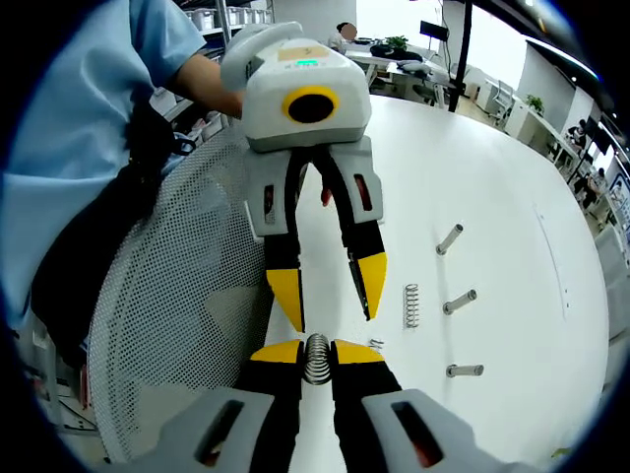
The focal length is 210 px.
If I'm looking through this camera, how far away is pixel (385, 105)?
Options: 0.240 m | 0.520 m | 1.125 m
0.520 m
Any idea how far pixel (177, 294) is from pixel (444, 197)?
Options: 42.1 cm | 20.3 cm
42.1 cm
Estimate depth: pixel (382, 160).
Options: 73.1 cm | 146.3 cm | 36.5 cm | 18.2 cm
36.5 cm
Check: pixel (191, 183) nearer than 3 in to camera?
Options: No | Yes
No
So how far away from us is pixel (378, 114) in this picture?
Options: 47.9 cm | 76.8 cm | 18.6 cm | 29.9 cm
47.9 cm
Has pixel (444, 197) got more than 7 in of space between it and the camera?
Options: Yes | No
Yes
